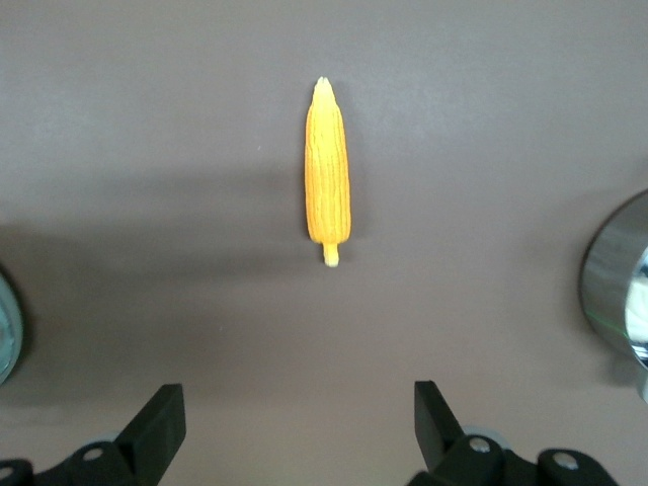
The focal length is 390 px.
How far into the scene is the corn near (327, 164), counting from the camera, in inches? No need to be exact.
16 in

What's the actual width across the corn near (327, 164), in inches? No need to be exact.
2 in

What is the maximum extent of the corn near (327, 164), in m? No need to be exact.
0.21 m

